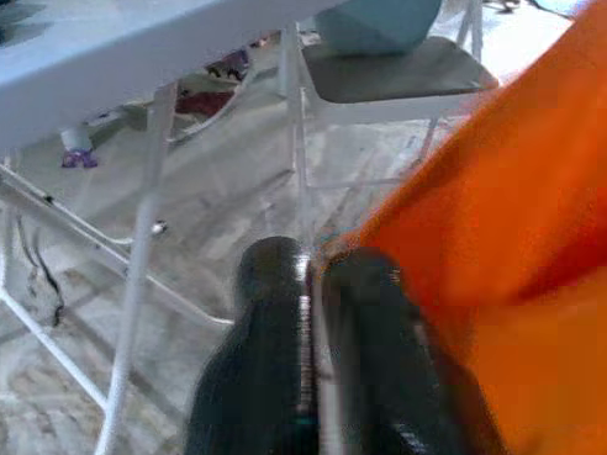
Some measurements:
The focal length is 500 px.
Operator: is the spot at pixel (x=17, y=204) more distant from the lens than the spot at pixel (x=221, y=254)
True or false?
Robot: False.
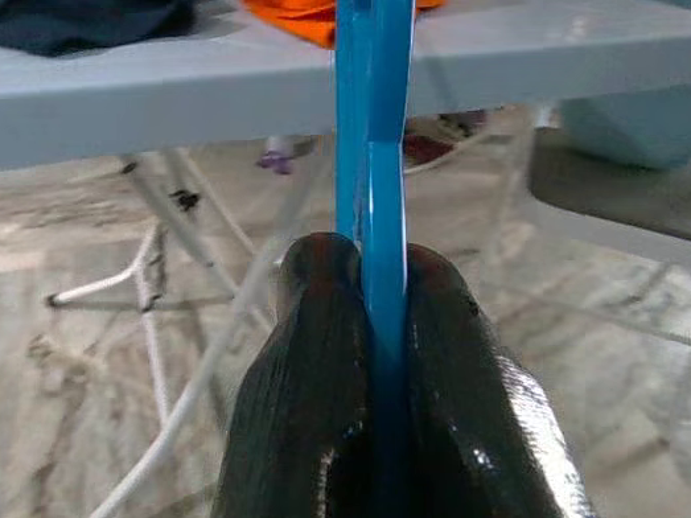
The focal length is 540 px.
Operator: is the spot at pixel (x=54, y=325) more distant from the lens than the spot at pixel (x=222, y=342)
True or false?
Robot: True.
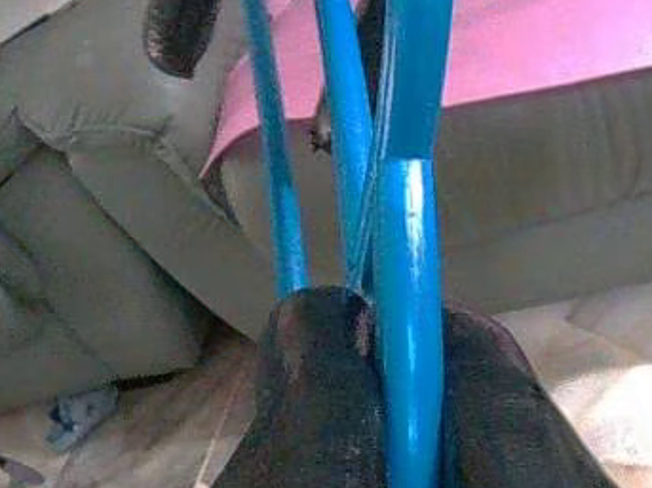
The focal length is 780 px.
Operator: is the spot at pixel (x=356, y=471) more distant from the lens than the spot at pixel (x=645, y=342)
True or false?
Robot: False.
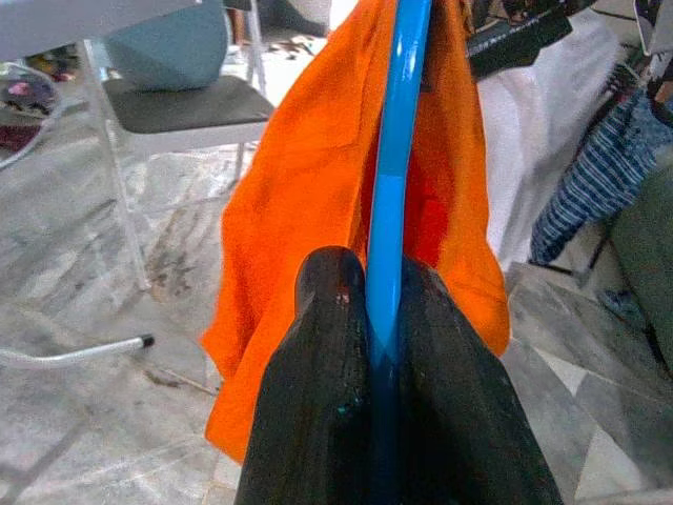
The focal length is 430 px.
Operator: is the spot at pixel (x=307, y=332) more distant from the lens than the spot at pixel (x=636, y=394)
True or false?
Robot: False.
